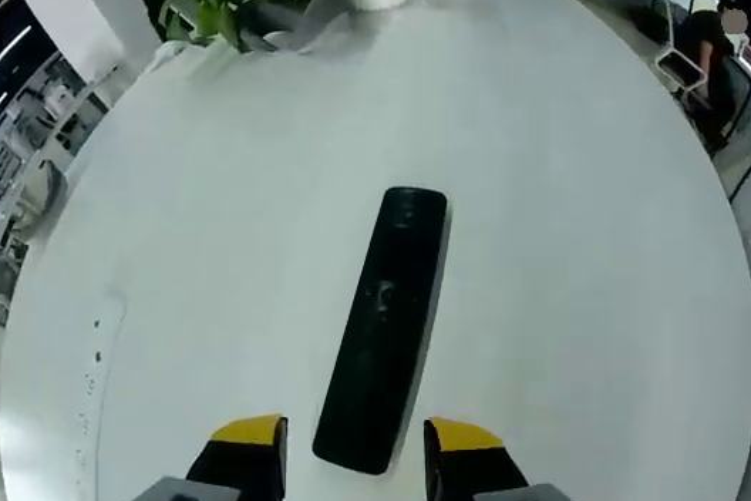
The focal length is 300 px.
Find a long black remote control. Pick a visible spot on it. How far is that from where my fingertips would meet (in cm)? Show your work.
Where the fingertips would meet: at (351, 381), depth: about 12.4 cm
Long black remote control: at (366, 400), depth: about 13.5 cm
Forward = object depth - fingertip depth = 13.5 - 12.4 = 1.1 cm
Right of the fingertips: about 0.7 cm
Down from the fingertips: about 1.4 cm
Distance = sqrt(forward^2 + right^2 + down^2) = sqrt(1.1^2 + 0.7^2 + 1.4^2) = 1.9 cm
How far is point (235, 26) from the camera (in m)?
0.285
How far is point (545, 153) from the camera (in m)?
0.182
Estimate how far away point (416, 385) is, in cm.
14.4
